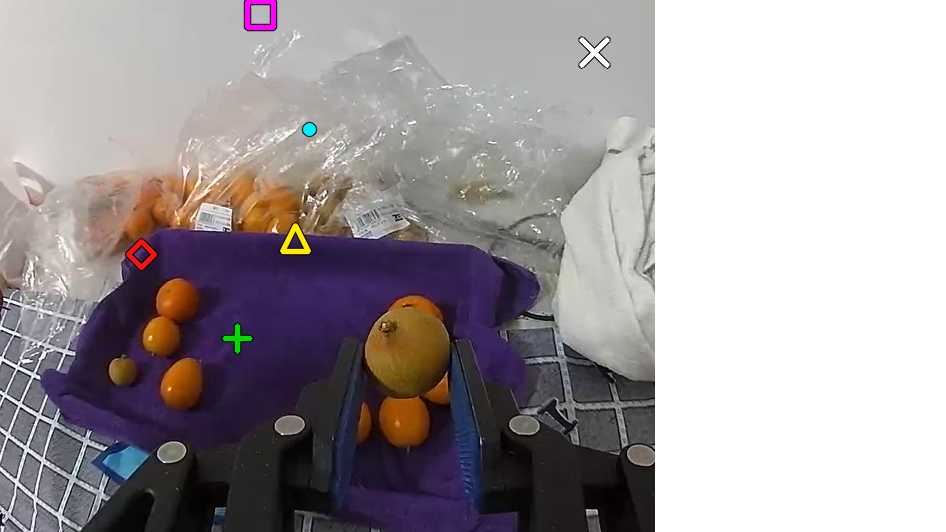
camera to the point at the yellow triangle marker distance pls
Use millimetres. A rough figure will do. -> roughly 350 millimetres
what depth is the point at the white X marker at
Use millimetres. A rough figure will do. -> roughly 294 millimetres
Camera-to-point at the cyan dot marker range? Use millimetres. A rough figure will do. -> roughly 396 millimetres
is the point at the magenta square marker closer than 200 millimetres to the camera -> no
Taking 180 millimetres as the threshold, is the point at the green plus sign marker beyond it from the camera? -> yes
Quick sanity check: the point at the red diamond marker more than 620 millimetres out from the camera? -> no
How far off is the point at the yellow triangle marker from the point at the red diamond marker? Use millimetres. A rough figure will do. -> roughly 170 millimetres
